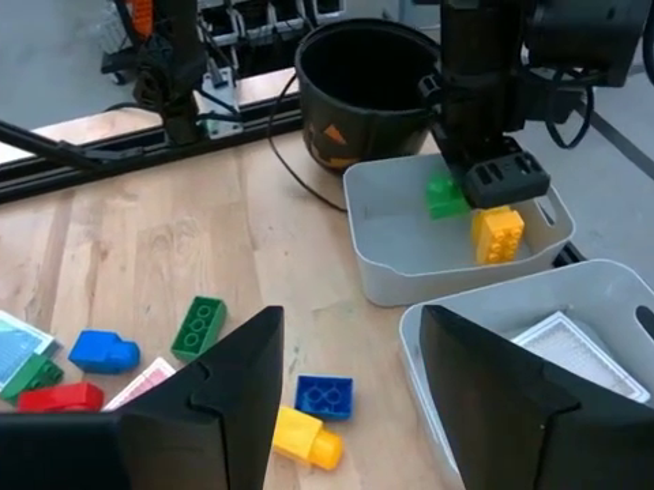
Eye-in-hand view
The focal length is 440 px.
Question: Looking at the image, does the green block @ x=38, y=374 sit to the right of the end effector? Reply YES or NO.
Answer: NO

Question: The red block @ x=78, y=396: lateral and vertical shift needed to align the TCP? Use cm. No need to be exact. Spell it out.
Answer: left twenty-two centimetres, down twenty-one centimetres

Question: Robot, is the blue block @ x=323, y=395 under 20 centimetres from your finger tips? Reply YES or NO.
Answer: NO

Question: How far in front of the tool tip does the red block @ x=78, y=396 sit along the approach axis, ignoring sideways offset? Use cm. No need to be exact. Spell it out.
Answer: twenty-two centimetres

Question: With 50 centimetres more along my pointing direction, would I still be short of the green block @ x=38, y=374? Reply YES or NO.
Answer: NO

